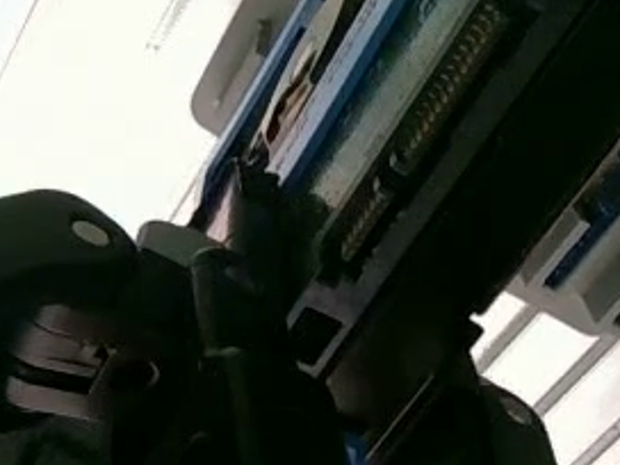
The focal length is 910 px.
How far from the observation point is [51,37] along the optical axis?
353mm

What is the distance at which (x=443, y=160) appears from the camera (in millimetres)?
111

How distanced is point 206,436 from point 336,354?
3.4 cm

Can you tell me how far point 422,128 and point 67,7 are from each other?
267mm

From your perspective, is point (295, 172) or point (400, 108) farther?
point (295, 172)

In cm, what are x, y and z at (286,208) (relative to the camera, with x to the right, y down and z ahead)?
(-0.4, -0.4, 14.7)

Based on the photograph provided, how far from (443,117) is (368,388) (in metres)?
0.04

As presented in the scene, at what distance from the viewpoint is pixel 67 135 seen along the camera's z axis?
0.37 meters

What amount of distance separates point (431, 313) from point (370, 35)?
0.05 m

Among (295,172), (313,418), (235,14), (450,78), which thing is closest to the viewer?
(313,418)

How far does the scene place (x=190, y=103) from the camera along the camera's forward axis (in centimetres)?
35.9

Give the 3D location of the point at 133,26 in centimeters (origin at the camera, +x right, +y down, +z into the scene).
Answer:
(-6.8, -7.8, 35.1)

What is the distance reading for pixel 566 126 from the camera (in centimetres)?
10.7

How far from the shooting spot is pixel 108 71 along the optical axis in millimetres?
359

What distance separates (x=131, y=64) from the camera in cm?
35.8

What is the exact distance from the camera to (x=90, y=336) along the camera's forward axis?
105mm

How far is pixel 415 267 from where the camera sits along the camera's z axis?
0.12 m

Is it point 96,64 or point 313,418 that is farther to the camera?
point 96,64

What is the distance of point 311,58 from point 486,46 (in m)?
0.09

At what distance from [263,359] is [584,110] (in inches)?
1.82

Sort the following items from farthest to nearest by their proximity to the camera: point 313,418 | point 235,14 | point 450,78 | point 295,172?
point 235,14
point 295,172
point 450,78
point 313,418

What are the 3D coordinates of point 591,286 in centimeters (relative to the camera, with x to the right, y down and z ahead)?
(11.9, 2.3, 39.0)
